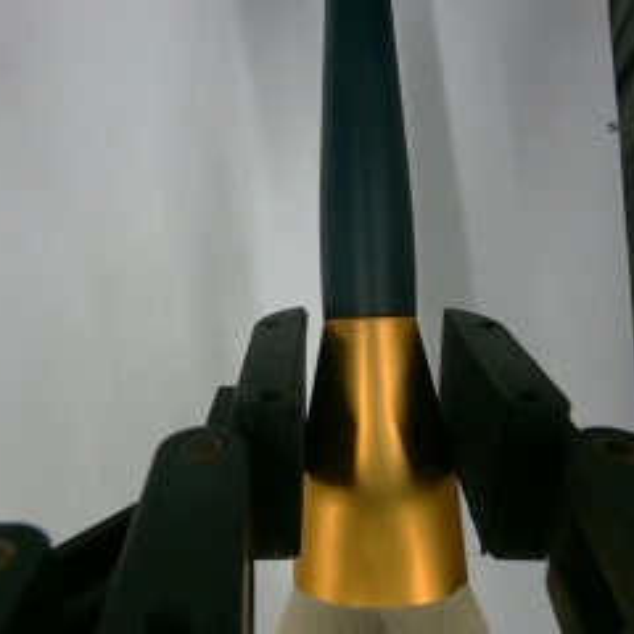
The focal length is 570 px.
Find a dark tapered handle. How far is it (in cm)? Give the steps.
Position in the image: (368, 273)
Edges: (323, 159), (405, 159)
Apparent span = 405 - 323 = 82 px
True span ≈ 1.3 cm
Distance = focal length × true span / apparent span = 570 × 1.3 / 82 = 9.0 cm
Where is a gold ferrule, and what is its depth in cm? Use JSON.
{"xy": [379, 561], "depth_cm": 7.5}
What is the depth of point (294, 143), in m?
0.179
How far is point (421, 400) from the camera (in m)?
0.082
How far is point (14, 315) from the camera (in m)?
0.188
